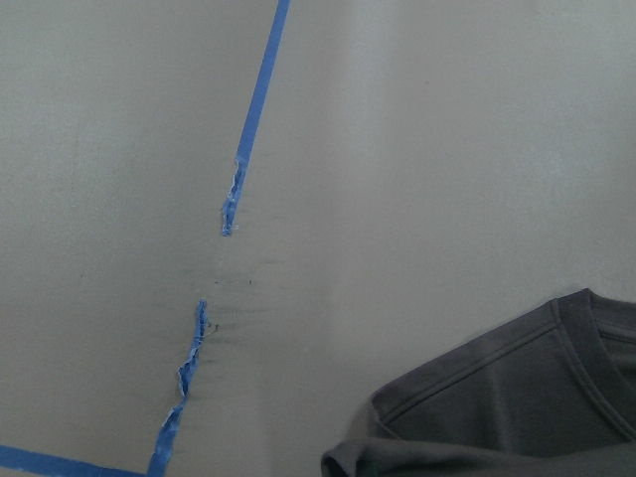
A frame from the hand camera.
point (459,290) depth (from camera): 276 mm
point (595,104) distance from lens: 328 mm
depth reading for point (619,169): 306 mm
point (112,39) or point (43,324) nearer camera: point (43,324)
